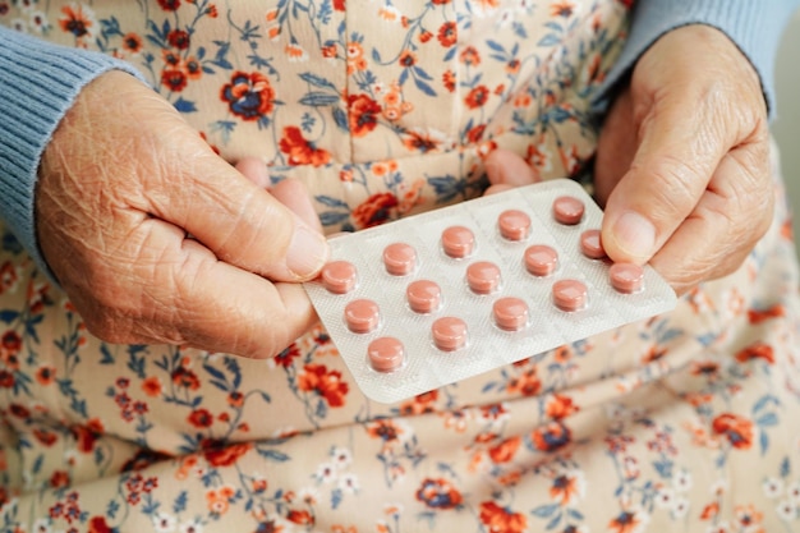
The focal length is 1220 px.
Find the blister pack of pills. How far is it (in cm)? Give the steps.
Pixel: (476, 289)
Edge pixels: (322, 320), (652, 269)
Span in pixels = √((652 - 322)² + (320 - 269)²) = 334 px
True span ≈ 10.3 cm
Distance from the camera = focal length · true span / span in pixels = 1220 · 10.3 / 334 = 37.6 cm
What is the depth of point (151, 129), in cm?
35.2
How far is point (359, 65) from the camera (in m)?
0.388
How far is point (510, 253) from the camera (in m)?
0.393
